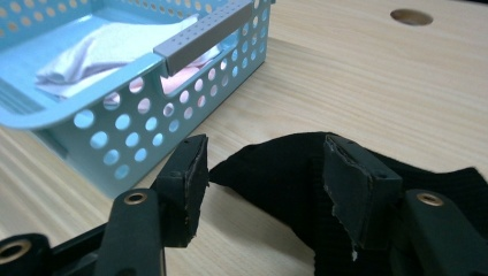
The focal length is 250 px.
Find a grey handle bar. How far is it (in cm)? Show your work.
Pixel: (201, 35)
Opposite edges: (199, 20), (214, 44)
Size in pixels = sqrt((214 - 199)^2 + (44 - 20)^2) = 28 px
Real size ≈ 1.6 cm
Distance from the camera = focal length * real size / size in pixels = 250 * 1.6 / 28 = 14.3 cm
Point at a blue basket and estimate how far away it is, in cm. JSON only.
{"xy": [105, 121], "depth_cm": 12.4}
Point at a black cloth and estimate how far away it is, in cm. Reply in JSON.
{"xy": [276, 177], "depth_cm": 15.1}
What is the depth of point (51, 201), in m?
0.165
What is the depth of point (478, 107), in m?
0.210
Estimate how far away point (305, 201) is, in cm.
14.2
